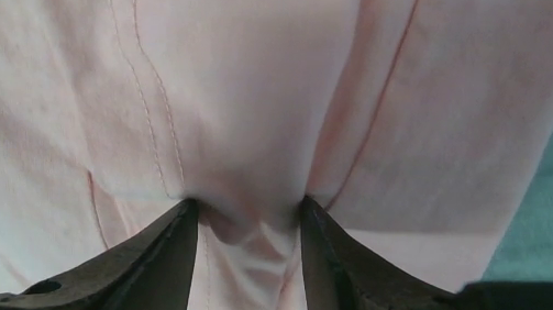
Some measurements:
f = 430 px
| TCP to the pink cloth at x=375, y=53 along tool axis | 2 centimetres |
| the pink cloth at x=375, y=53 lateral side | Right |
